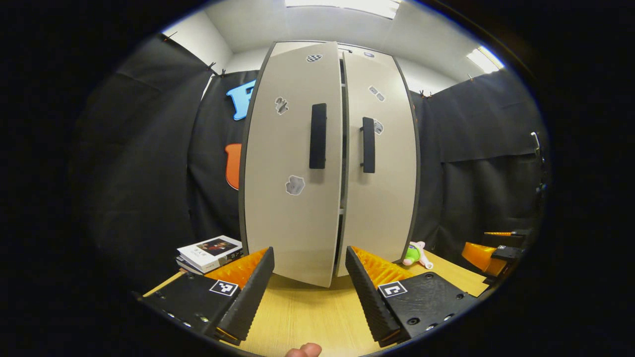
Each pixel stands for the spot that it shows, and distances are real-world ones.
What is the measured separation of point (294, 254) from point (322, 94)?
0.42m

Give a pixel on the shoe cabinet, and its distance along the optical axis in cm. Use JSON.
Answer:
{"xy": [330, 163], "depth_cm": 29.8}

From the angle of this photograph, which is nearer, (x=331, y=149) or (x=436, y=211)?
(x=331, y=149)

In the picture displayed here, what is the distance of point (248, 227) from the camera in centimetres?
36.5

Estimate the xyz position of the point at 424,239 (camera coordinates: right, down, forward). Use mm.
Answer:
(880, 553, 981)

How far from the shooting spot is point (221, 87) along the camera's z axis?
79.7cm

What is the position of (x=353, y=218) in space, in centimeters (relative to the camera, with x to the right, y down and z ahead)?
(8.0, 9.6, 32.4)

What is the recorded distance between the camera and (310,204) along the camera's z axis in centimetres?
31.0

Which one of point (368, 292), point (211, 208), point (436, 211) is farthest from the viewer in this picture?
point (436, 211)

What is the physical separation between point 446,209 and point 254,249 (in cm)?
132.6

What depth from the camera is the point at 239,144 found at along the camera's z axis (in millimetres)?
840

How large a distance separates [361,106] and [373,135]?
89 mm

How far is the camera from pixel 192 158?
0.70 metres

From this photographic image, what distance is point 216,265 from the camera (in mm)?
377

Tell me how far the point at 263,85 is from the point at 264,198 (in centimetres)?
37.7

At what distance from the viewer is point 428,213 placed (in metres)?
0.98

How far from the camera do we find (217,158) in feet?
2.58

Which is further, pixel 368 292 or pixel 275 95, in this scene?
pixel 275 95
